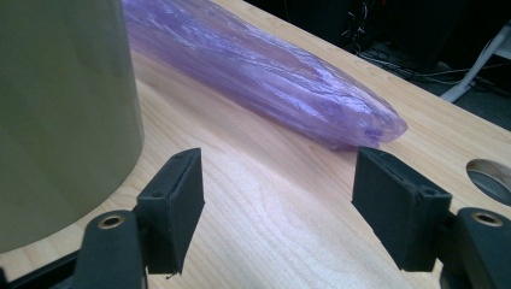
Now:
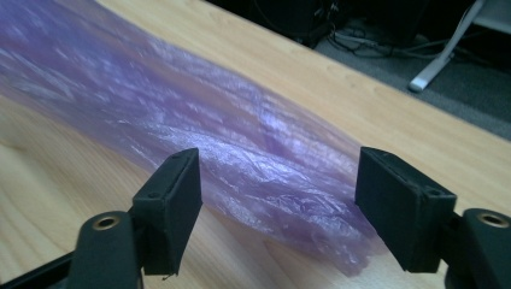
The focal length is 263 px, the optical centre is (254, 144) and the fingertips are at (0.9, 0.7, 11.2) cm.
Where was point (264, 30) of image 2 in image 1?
[308, 33]
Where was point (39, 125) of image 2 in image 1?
[162, 75]
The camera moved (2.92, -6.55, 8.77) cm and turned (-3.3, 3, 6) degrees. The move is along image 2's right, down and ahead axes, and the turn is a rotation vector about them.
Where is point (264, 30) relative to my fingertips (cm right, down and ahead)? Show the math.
In image 1: (308, 33)
Lens distortion: small
Without the rotation = (308, 33) rotated by (3.3, -3, -6) degrees = (282, 11)
Shift in y = 11 − 30 = -19 px
Pixels from centre = 11 − 144 = -133 px
Depth = (focal length × move down − pixels from centre × move ahead) / shift = (263 × (-6.55) − (-133) × 8.77) / (-19) = (-1722.65 − (-1166.41)) / (-19) = -556.24 / (-19) = 29.3 cm
Right of the camera = (x − centre x) × depth / focal length = (264 − 254) × 29.3 / 263 = 1.1 cm
Down from the camera = (y − centre y) × depth / focal length = (30 − 144) × 29.3 / 263 = -12.7 cm
From the fingertips = (right, down, depth) − fingertips = (1.1, -12.7, 29.3) − (0.9, 0.7, 11.2) = (0.2, -13.4, 18.1) cm
Between the fingers? no
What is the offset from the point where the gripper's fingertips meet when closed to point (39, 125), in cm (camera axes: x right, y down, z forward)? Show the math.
In image 1: (162, 75)
Lens distortion: small
Without the rotation = (162, 75) rotated by (3.3, -3, -6) degrees = (137, 68)
Shift in x = 137 − 39 = 98 px
Pixels from centre = 137 − 254 = -117 px
Depth = (focal length × move right − pixels from centre × move ahead) / shift = (263 × 2.92 − (-117) × 8.77) / 98 = (767.96 − (-1026.09)) / 98 = 1794.05 / 98 = 18.3 cm
Right of the camera ≈ -15.2 cm
Down from the camera ≈ -1.3 cm
From the fingertips = (right, down, depth) − fingertips = (-15.2, -1.3, 18.3) − (0.9, 0.7, 11.2) = (-16.1, -2.0, 7.1) cm
Between the fingers? no
